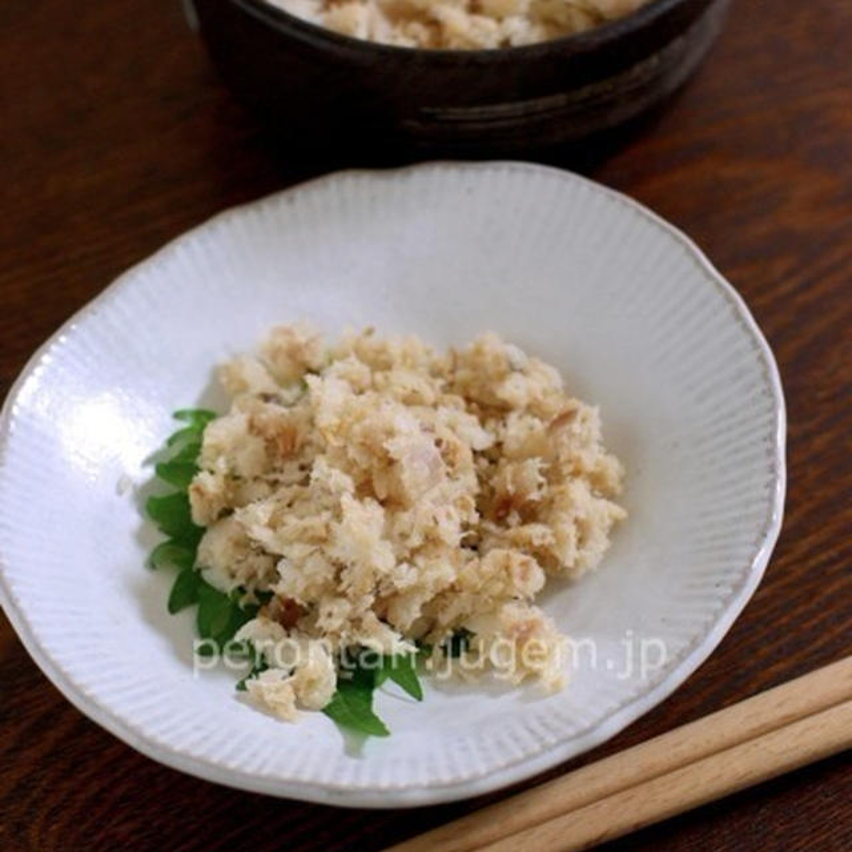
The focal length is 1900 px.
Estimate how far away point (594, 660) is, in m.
0.375
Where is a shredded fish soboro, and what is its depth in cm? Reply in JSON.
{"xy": [397, 501], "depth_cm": 38.4}
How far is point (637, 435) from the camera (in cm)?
41.5
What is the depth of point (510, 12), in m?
0.461
